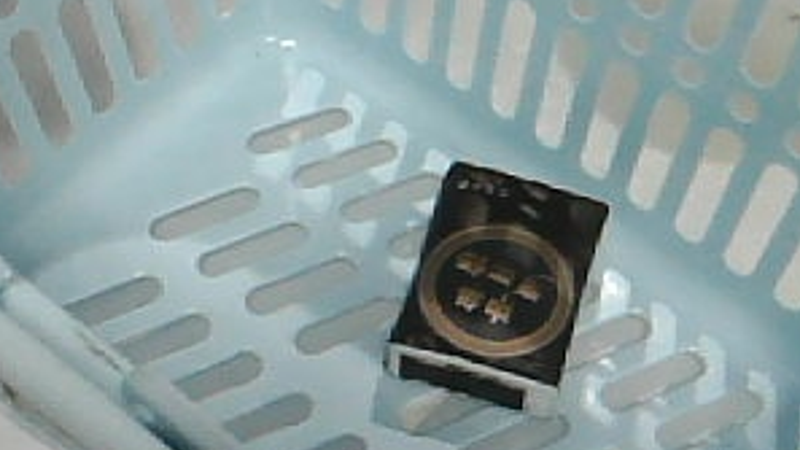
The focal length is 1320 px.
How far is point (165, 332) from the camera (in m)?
0.43
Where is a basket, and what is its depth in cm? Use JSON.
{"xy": [106, 1], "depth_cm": 41.0}
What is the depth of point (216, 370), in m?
0.42
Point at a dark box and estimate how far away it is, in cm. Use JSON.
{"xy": [507, 257], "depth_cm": 41.7}
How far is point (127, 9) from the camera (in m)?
0.42
